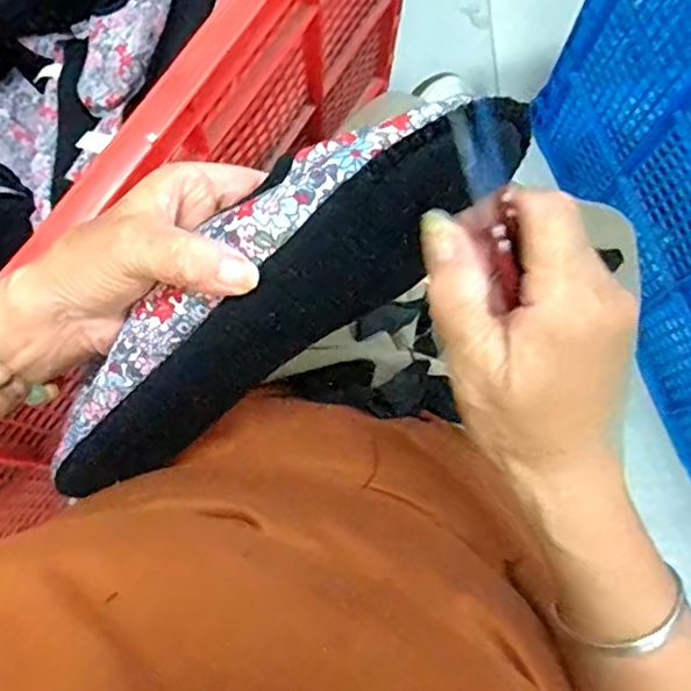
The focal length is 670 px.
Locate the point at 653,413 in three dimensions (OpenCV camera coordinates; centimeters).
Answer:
(45.4, 10.0, 98.4)

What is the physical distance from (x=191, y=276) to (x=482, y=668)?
0.599 ft

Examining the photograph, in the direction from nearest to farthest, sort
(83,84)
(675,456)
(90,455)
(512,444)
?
(512,444), (90,455), (83,84), (675,456)

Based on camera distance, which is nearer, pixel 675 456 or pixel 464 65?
pixel 675 456

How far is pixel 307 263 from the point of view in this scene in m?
0.268

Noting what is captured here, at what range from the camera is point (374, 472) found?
0.366 meters

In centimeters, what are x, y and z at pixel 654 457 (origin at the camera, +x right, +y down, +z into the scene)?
(45.6, 16.6, 98.4)

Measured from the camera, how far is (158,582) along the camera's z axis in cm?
22.6

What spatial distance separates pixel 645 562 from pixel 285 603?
0.151 meters

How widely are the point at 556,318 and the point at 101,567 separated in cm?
17.5

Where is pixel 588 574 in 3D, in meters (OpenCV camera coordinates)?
(0.095, 0.090, 0.261)

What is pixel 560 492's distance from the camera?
0.850 ft

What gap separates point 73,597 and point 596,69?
87.1 cm

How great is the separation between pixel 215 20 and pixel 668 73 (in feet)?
1.762

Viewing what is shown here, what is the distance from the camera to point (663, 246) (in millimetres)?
837

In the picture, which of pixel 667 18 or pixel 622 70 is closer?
pixel 667 18

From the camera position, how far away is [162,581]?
226 millimetres

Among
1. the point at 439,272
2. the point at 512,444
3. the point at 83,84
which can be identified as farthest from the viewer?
the point at 83,84

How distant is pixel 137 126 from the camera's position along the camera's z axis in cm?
42.6

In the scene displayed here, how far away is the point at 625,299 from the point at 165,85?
0.324 m

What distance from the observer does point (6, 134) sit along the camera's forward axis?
727 millimetres

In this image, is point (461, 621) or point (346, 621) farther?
point (461, 621)

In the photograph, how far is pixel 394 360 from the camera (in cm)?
50.2
